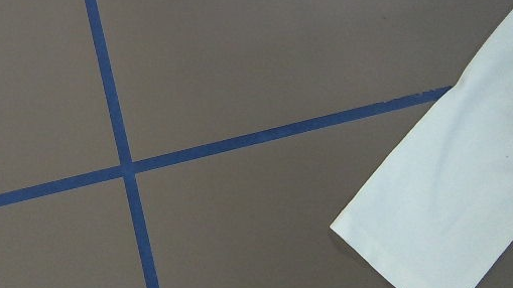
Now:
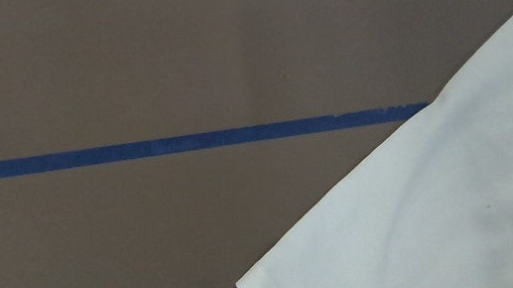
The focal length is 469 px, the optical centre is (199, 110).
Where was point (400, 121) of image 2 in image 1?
[433, 101]
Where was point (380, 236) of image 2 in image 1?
[429, 184]
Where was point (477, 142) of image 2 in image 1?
[492, 110]
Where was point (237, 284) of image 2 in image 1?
[331, 226]
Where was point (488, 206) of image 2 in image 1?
[507, 156]
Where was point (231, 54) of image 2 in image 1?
[305, 66]
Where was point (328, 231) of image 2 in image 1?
[390, 183]
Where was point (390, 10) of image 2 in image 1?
[416, 22]
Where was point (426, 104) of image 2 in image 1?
[451, 86]
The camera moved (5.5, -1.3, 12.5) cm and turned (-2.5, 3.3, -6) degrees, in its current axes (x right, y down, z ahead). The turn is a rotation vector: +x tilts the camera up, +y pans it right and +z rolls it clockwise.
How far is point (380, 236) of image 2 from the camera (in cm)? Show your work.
Match in image 1: (429, 184)
Lens distortion: small
With the camera's turn undone = (429, 184) rotated by (2.5, -3.3, 6) degrees = (387, 183)
Parallax in y = 183 − 236 = -53 px
Pixels from centre = 183 − 110 = 73 px
Depth = (focal length × move down − pixels from centre × move ahead) / parallax = (469 × (-1.3) − 73 × 12.5) / (-53) = (-609.7 − 912.5) / (-53) = -1522.2 / (-53) = 28.7 cm
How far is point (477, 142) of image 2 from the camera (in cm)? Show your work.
Match in image 1: (492, 110)
Lens distortion: small
With the camera's turn undone = (492, 110) rotated by (2.5, -3.3, 6) degrees = (455, 118)
Parallax in y = 118 − 142 = -24 px
Pixels from centre = 118 − 110 = 8 px
Depth = (focal length × move down − pixels from centre × move ahead) / parallax = (469 × (-1.3) − 8 × 12.5) / (-24) = (-609.7 − 100) / (-24) = -709.7 / (-24) = 29.6 cm
